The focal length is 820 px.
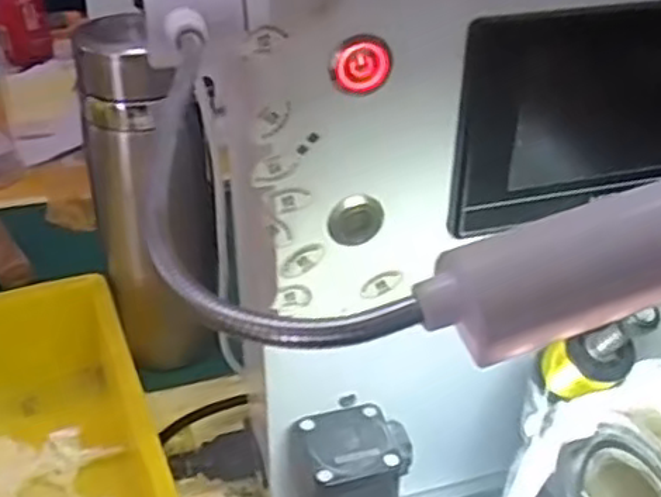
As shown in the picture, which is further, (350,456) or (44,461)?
(44,461)

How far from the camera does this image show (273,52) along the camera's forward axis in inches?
9.97

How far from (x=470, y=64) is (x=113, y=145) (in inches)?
11.00

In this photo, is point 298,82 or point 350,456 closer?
point 298,82

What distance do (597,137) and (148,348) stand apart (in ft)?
1.16

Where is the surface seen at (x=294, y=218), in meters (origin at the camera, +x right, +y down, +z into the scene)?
(-0.013, -0.011, 0.292)

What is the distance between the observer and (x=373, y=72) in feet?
0.87

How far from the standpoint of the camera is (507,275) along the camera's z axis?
15.9 centimetres

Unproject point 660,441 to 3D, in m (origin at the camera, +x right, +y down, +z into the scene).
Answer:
(0.108, 0.063, 0.268)

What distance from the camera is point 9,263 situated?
64.1 cm

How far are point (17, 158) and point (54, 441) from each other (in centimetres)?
38.4

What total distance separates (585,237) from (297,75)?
5.00 inches

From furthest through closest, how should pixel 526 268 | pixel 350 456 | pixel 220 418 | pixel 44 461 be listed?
pixel 220 418, pixel 44 461, pixel 350 456, pixel 526 268

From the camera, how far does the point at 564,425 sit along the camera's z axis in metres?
0.30

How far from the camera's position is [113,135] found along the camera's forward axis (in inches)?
19.22

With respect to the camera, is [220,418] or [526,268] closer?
[526,268]

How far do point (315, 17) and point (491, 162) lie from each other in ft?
0.29

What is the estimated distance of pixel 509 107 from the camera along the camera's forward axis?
287mm

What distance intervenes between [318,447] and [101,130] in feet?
0.77

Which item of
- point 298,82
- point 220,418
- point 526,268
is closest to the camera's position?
point 526,268

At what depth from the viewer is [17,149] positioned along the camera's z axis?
31.00 inches

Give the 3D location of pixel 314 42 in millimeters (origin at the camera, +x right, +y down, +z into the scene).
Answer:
(-5, -65, 256)

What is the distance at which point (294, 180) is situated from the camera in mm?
283
